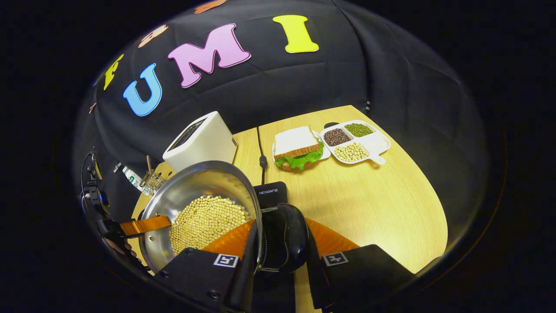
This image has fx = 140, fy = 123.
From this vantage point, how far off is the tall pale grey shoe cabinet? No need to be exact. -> Not in this picture.
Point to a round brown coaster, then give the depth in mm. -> Not visible.
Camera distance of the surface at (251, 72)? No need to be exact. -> 508mm.
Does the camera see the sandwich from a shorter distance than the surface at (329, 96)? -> Yes.
